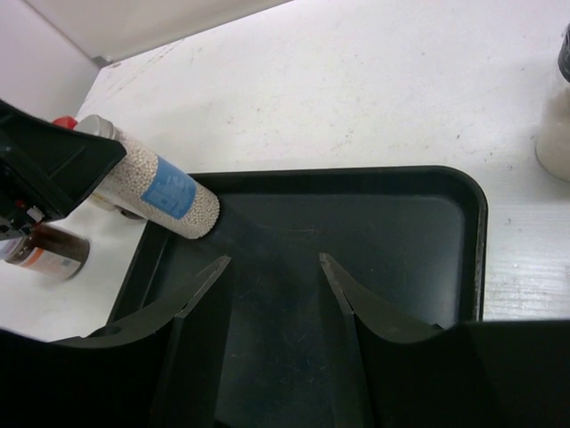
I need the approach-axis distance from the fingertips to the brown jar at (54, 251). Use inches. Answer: 6.6 in
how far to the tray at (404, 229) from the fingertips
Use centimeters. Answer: 16.9 cm
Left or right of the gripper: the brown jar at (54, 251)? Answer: left
